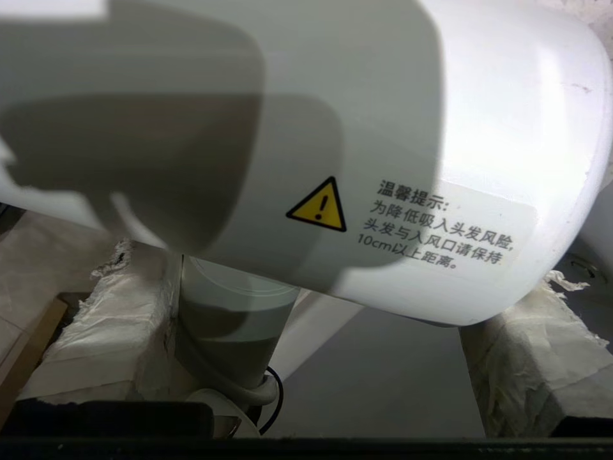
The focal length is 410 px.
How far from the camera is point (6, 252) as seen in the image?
1.03 metres

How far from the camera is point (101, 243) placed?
1.08 metres

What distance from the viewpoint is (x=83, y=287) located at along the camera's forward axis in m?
1.11

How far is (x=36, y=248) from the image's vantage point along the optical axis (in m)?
1.04

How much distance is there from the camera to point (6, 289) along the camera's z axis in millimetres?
1067

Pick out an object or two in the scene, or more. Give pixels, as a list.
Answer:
- barrel (264,140)
- handle (234,332)

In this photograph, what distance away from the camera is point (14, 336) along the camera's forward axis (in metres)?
1.13

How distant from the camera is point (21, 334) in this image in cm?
112.7
